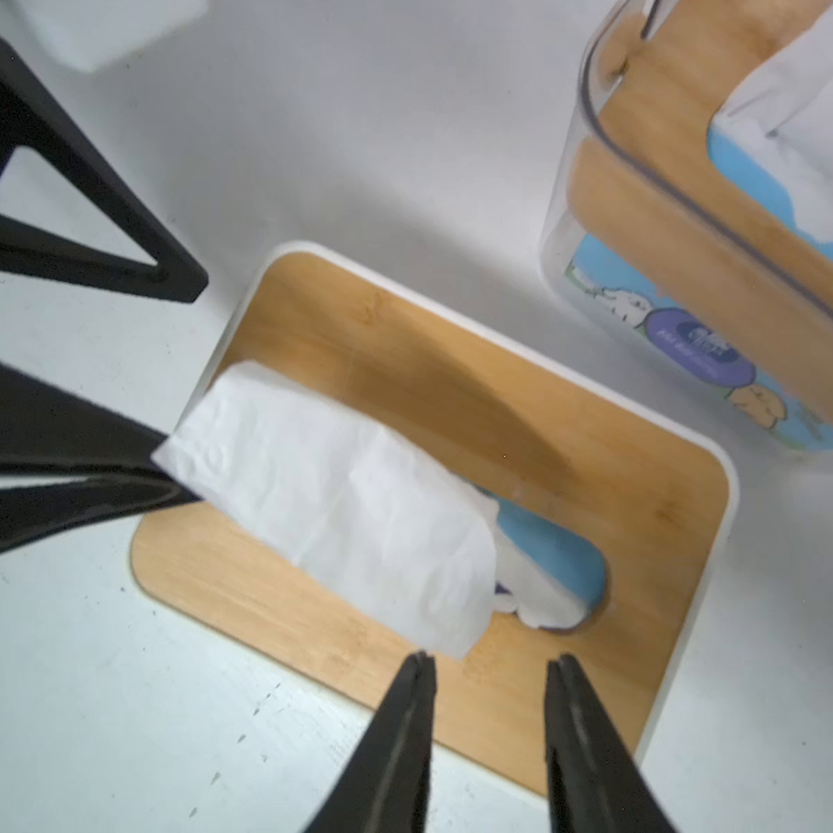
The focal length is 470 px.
Q1. hmm, the bamboo lid seen at 641,505... left of my hand or right?
A1. right

Q2. Along the approach axis only, how far from the fingertips to the bamboo lid seen at 641,505? Measure in cm. Digits only.
A2. 6.3

